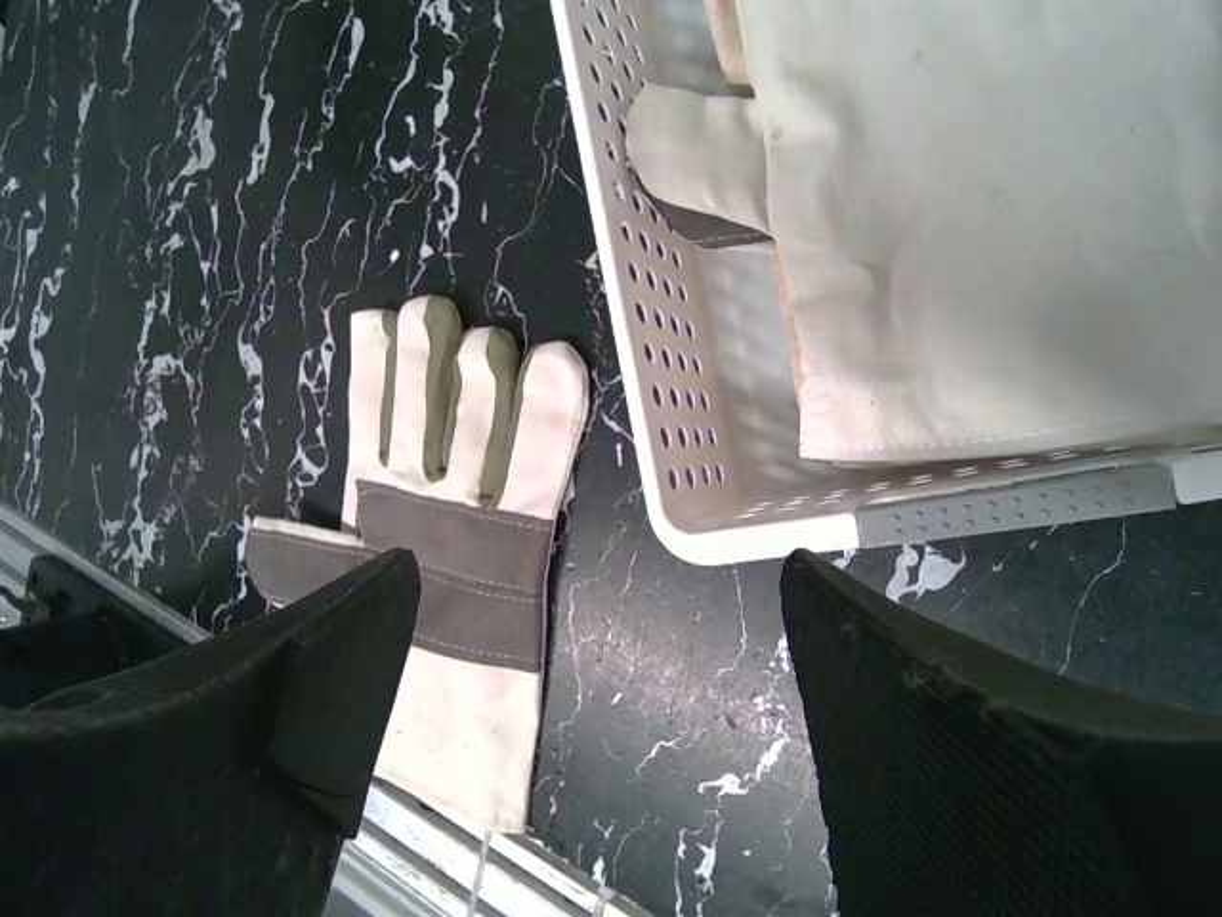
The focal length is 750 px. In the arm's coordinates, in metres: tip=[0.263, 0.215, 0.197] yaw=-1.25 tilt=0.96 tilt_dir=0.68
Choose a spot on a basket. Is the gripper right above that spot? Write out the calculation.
Basket: at (732, 495)
Spot straight below the gripper: (739, 532)
Offset right in the picture ≈ -0.022 m
Offset up in the picture ≈ 0.009 m
Picture right, in the arm's axes = (cos(yaw), sin(yaw)) = (cos(-1.25), sin(-1.25)) = (0.315, -0.949)
Picture up, in the arm's axes = (-sin(yaw), cos(yaw)) = (0.949, 0.315)
Move = offset right · picture right + offset up · picture up = -0.022 · (0.315, -0.949) + 0.009 · (0.949, 0.315) = (0.002, 0.024) m
New position = tip + move = (0.263, 0.215) + (0.002, 0.024) = (0.265, 0.239) m
Length of the move = √(0.002² + 0.024²) = 0.024 m
Lined up (within 0.02 m)? 0.024 ≥ 0.02, so no
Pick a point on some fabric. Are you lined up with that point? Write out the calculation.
Fabric: at (464, 430)
Spot straight below the gripper: (739, 532)
Offset right in the picture ≈ -0.159 m
Offset up in the picture ≈ 0.039 m
Picture right, in the arm's axes = (cos(yaw), sin(yaw)) = (cos(-1.25), sin(-1.25)) = (0.315, -0.949)
Picture up, in the arm's axes = (-sin(yaw), cos(yaw)) = (0.949, 0.315)
Move = offset right · picture right + offset up · picture up = -0.159 · (0.315, -0.949) + 0.039 · (0.949, 0.315) = (-0.013, 0.163) m
New position = tip + move = (0.263, 0.215) + (-0.013, 0.163) = (0.250, 0.378) m
Length of the move = √((-0.013)² + 0.163²) = 0.164 m
Lined up (within 0.02 m)? 0.164 ≥ 0.02, so no
